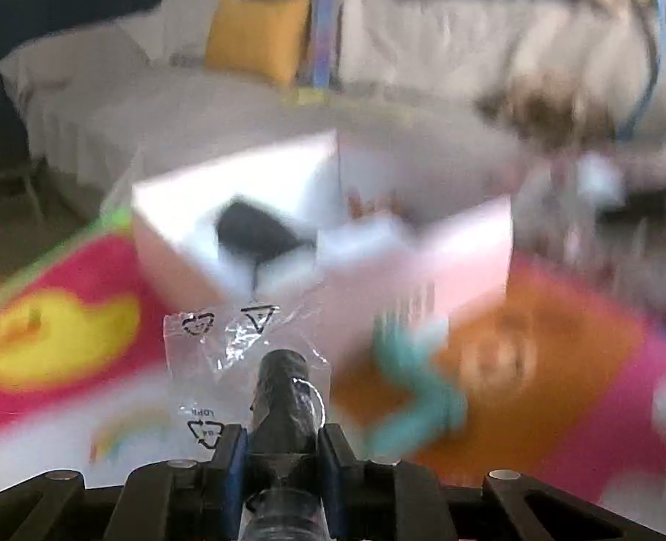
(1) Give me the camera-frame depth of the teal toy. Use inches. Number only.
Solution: 10.3
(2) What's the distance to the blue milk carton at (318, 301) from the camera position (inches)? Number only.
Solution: Blue milk carton not found
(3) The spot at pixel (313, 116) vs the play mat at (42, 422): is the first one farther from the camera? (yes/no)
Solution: Yes
